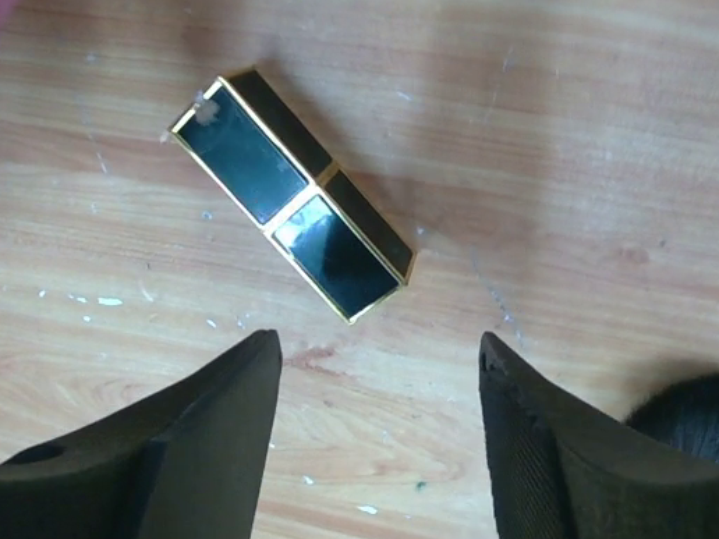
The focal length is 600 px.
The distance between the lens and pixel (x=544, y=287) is 183mm.
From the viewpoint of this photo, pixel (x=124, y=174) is 197mm away.
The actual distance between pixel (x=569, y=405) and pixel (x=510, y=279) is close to 92mm.
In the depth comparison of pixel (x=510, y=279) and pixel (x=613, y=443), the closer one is pixel (x=613, y=443).
